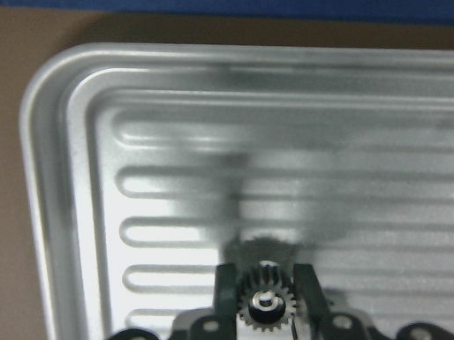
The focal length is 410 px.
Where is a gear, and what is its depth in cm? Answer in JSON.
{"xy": [266, 304], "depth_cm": 15.7}
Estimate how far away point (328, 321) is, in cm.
11.4
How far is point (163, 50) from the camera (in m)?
0.135
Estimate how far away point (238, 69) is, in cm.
13.8
